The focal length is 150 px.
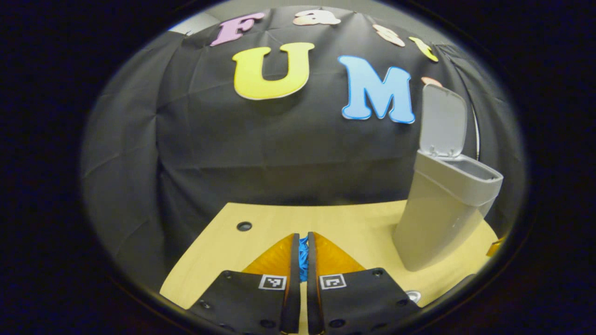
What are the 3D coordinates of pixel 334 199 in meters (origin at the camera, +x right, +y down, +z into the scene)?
(0.162, 0.144, 0.655)

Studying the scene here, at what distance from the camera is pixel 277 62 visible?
457mm

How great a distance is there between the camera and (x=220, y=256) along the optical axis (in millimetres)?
347

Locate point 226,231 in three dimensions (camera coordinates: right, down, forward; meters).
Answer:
(-0.266, 0.252, 0.465)

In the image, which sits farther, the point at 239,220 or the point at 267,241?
the point at 239,220

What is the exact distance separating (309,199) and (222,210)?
1.328 ft

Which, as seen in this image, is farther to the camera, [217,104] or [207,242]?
[217,104]

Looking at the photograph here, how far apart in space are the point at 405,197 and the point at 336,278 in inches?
32.67

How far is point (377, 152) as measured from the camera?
58.5 centimetres

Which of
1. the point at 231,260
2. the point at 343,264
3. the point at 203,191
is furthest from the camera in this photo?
the point at 203,191

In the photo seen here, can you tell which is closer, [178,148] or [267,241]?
[267,241]

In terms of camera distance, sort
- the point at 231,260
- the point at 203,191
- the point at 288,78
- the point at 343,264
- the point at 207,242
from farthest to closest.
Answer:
the point at 203,191 → the point at 288,78 → the point at 207,242 → the point at 231,260 → the point at 343,264

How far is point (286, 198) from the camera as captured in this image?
64.9 centimetres

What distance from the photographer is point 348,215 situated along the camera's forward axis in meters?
0.541

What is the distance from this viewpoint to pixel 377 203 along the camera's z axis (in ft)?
1.965

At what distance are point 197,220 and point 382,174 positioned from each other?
104.9cm

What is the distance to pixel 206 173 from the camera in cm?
61.3

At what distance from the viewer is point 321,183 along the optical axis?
62.7 cm

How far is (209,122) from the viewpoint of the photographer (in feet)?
1.734

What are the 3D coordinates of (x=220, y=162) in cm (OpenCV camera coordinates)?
(-34.4, -4.4, 58.9)

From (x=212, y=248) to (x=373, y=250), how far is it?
20.38 inches

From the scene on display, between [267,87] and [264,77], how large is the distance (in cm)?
6.0

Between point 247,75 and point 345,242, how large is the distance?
30.96 inches
